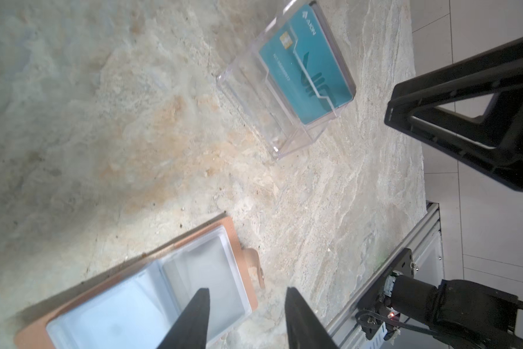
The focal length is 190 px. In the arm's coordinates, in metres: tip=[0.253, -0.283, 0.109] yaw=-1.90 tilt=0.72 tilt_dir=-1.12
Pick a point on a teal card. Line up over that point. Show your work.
Teal card: pixel (300, 37)
Going straight down, the gripper lands at: (188, 248)
Gap right in the image ≈ 0.082 m
Gap up in the image ≈ 0.176 m
Image right, in the arm's axes = (cos(yaw), sin(yaw)) = (cos(-1.90), sin(-1.90)) = (-0.323, -0.946)
Image up, in the arm's axes = (-sin(yaw), cos(yaw)) = (0.946, -0.323)
Move = gap right × image right + gap up × image up = 0.082 × (-0.323, -0.946) + 0.176 × (0.946, -0.323) = (0.140, -0.134) m
Target = tip + move = (0.253, -0.283) + (0.140, -0.134) = (0.393, -0.417) m
Distance to move = √(0.140² + (-0.134)²) = 0.194 m
Lined up to begin with (within 0.02 m)? 0.194 ≥ 0.02, so no
